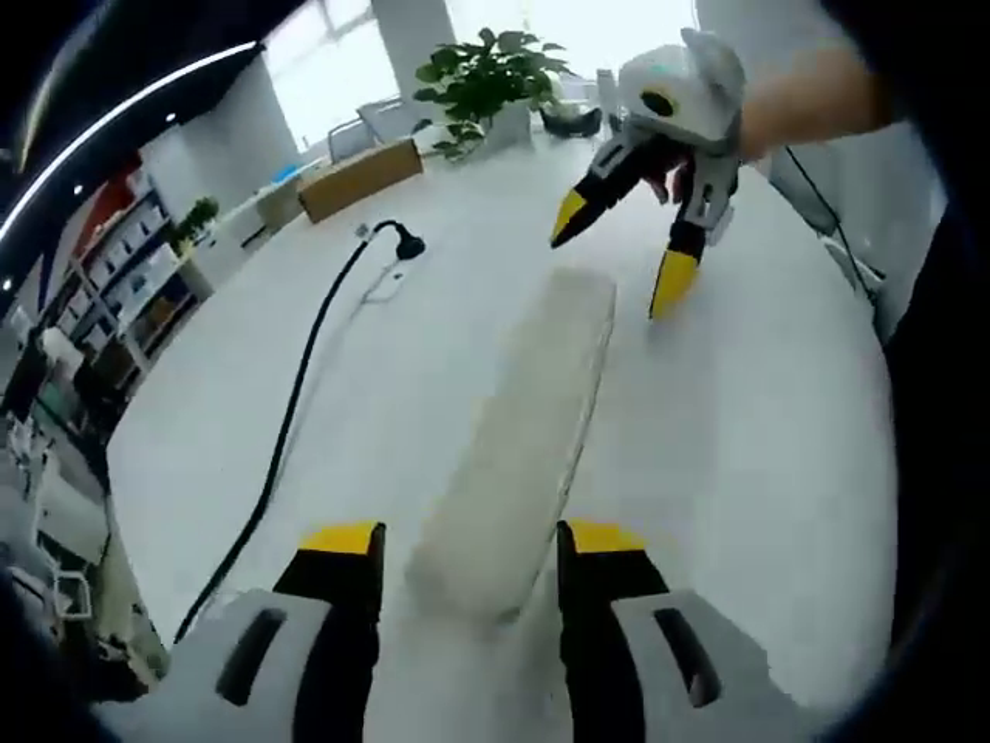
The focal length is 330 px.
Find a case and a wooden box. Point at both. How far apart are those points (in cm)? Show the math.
Case: pixel (518, 445), depth ≈ 17.7 cm
Wooden box: pixel (359, 175), depth ≈ 60.8 cm
Difference across the image ≈ 57.2 cm
Depth difference = 60.8 - 17.7 = 43.1 cm
Distance = √(difference across the image² + depth difference²) = √(57.2² + 43.1²) = 71.6 cm
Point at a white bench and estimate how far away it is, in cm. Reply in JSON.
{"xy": [727, 465], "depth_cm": 14.8}
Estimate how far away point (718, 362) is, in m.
0.192
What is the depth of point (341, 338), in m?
0.304
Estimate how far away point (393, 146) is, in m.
0.604
